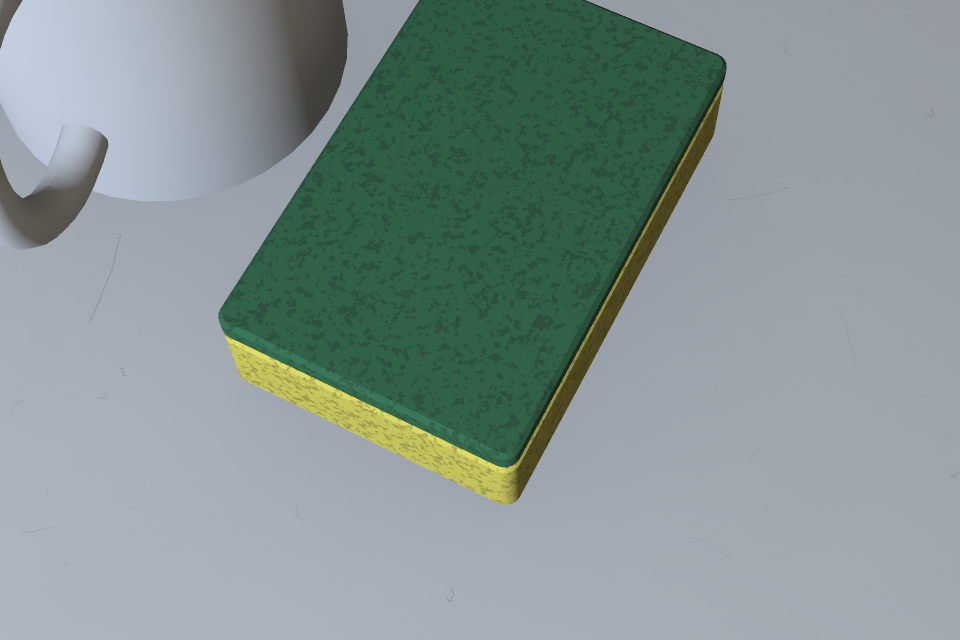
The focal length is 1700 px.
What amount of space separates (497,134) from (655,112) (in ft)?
0.107

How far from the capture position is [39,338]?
0.359 meters

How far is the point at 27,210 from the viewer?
1.050 ft

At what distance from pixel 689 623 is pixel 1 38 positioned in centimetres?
16.7

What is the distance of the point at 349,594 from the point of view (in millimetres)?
333

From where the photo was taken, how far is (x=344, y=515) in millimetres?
340

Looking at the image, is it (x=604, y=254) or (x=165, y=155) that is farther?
(x=165, y=155)

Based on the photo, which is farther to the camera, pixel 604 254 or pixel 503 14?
pixel 503 14

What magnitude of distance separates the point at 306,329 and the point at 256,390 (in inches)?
1.24

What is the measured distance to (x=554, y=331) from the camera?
1.067ft

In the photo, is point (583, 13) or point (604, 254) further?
point (583, 13)

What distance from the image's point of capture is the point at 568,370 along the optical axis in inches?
12.99

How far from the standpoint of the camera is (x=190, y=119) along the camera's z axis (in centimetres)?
34.5

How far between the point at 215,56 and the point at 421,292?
6.1cm

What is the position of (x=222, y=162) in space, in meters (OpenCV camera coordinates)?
(-0.055, -0.034, 0.363)

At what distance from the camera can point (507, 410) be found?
12.54 inches

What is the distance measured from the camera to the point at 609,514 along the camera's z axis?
33.9 centimetres

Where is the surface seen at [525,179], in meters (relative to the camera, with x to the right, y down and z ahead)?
(0.009, -0.028, 0.340)

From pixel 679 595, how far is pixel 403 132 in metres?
0.108

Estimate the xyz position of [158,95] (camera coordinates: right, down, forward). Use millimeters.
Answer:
(-63, -44, 335)

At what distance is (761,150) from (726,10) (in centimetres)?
3.8
